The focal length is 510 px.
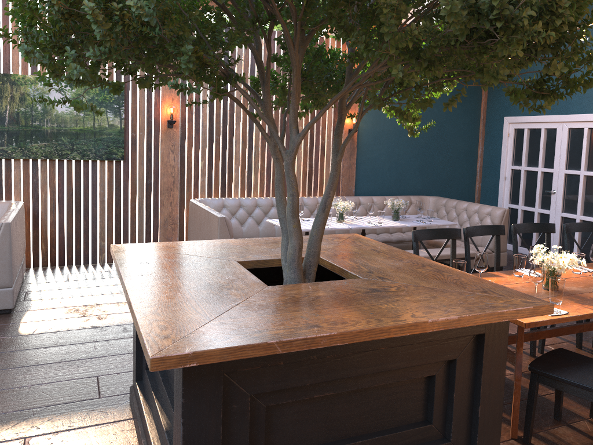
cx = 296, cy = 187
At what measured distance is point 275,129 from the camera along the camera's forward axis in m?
2.80

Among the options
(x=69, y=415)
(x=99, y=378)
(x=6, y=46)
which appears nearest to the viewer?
(x=69, y=415)

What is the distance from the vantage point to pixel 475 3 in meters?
2.06

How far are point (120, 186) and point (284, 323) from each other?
17.2 ft

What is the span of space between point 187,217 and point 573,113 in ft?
18.8

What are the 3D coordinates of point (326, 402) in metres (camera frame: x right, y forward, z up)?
(0.13, 2.17, -0.91)

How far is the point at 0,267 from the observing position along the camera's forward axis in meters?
4.64

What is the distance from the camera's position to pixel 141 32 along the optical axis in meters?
2.25

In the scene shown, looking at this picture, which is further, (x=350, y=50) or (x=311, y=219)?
(x=311, y=219)

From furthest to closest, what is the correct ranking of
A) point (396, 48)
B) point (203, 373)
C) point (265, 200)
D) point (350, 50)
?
1. point (265, 200)
2. point (350, 50)
3. point (396, 48)
4. point (203, 373)

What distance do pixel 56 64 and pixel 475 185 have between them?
7892mm

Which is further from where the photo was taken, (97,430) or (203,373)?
(97,430)

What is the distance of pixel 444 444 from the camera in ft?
7.73

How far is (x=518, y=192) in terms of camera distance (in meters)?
8.41

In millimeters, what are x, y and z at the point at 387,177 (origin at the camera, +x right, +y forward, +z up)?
(1487, 8351, 168)

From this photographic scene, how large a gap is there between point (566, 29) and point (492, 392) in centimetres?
163

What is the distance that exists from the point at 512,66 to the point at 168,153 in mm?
5365

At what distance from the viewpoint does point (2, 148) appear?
19.7 ft

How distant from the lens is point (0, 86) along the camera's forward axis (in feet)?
19.5

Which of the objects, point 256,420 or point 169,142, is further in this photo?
point 169,142

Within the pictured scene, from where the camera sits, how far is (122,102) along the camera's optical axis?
6.50m

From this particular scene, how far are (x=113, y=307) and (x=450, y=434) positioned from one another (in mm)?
3623

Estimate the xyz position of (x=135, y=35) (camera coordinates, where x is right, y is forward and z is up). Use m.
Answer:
(-0.71, 2.26, 0.67)
